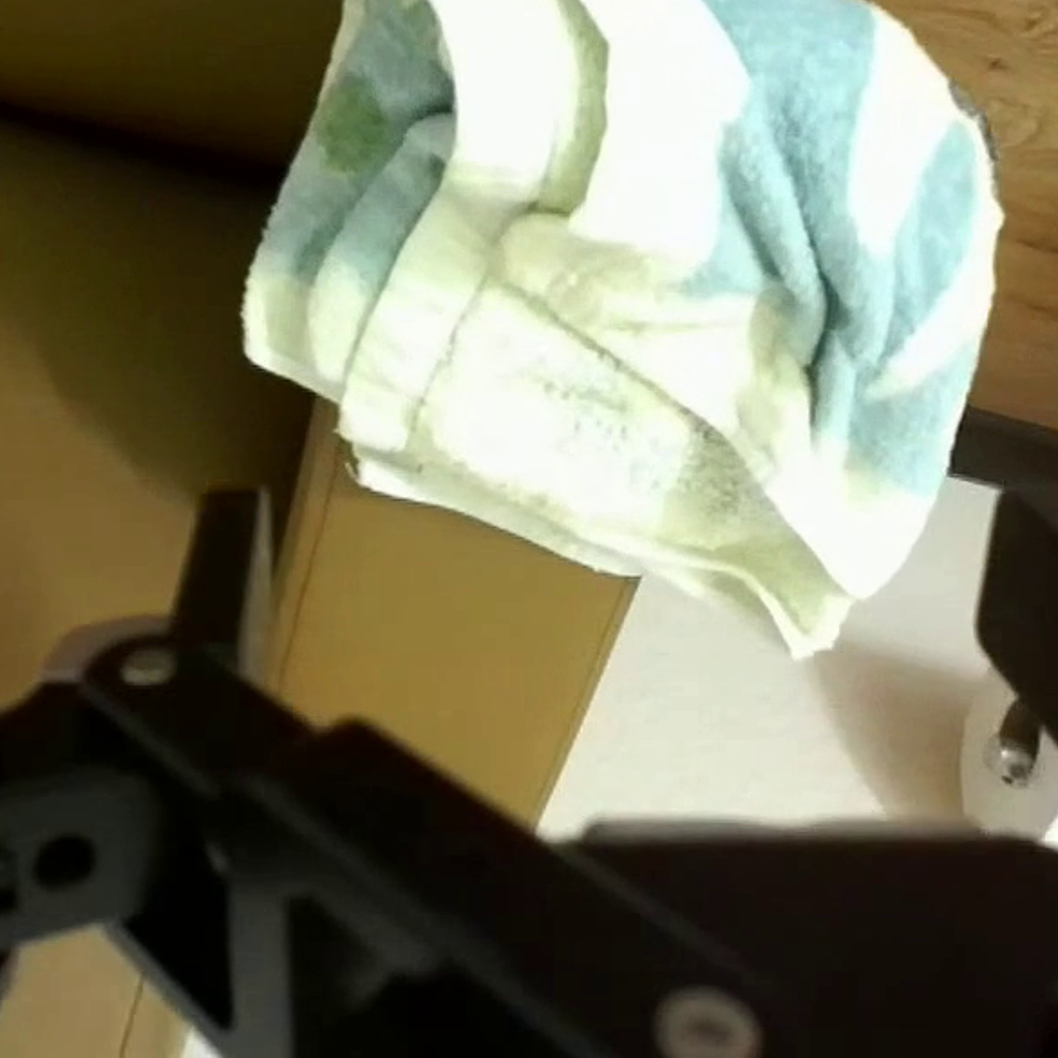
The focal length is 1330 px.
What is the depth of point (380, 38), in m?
0.298
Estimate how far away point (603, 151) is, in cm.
25.8
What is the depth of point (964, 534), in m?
0.942
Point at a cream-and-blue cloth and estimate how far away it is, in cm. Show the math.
Location: (624, 264)
Edges: (311, 124), (969, 378)
Span in the image = √((969 − 311)² + (378 − 124)²) = 705 px
Actual span ≈ 16.4 cm
Depth = focal length × actual span / span in the image = 1330 × 16.4 / 705 = 30.9 cm
